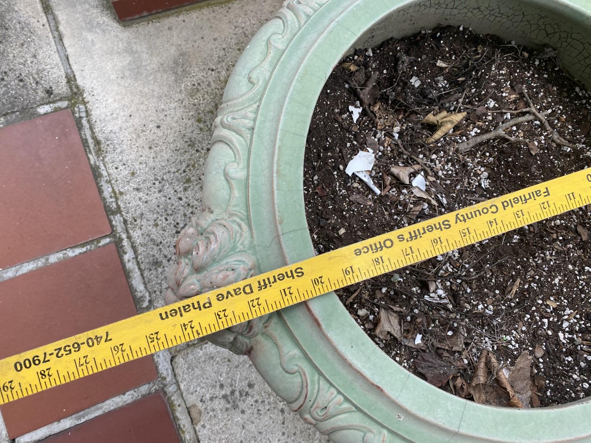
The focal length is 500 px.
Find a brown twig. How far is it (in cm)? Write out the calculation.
Pixel: (516, 121)
Edge pixels: (457, 145), (547, 120)
Apparent size = √((547 − 457)² + (145 − 120)²) = 93 px
Physical size ≈ 9.2 cm
Depth = focal length × physical size / apparent size = 500 × 9.2 / 93 = 49.5 cm
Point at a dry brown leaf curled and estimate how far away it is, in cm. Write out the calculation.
Pixel: (442, 123)
Edge pixels: (425, 140), (465, 112)
Apparent size = √((465 − 425)² + (140 − 112)²) = 49 px
Physical size ≈ 4.8 cm
Depth = focal length × physical size / apparent size = 500 × 4.8 / 49 = 49.0 cm
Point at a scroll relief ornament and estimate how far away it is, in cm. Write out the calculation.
Pixel: (214, 270)
Edge pixels: (201, 213), (233, 351)
Apparent size = √((233 − 201)² + (351 − 213)²) = 142 px
Physical size ≈ 10.6 cm
Depth = focal length × physical size / apparent size = 500 × 10.6 / 142 = 37.3 cm
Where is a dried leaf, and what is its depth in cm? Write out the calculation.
Pixel: (500, 381)
Edge pixels: (471, 381), (529, 382)
Apparent size = √((529 − 471)² + (382 − 381)²) = 58 px
Physical size ≈ 5.2 cm
Depth = focal length × physical size / apparent size = 500 × 5.2 / 58 = 44.8 cm
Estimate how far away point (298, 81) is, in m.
0.390
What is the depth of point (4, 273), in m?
0.557
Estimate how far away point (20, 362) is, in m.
0.391
